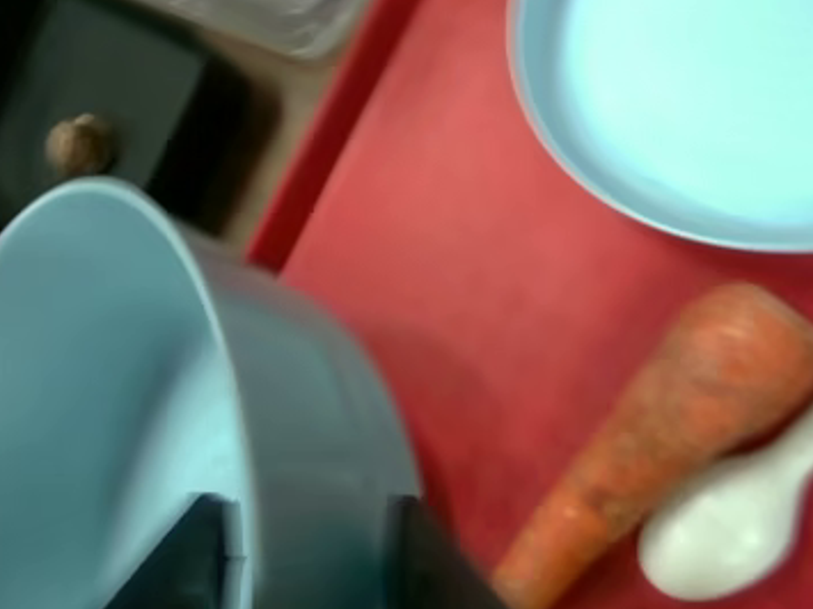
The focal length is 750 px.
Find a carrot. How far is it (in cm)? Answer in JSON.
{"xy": [729, 376], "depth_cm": 20.1}
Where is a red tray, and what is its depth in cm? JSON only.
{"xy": [504, 289], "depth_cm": 28.6}
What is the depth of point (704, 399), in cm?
20.5
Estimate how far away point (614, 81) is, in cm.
27.0
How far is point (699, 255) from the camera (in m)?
0.246
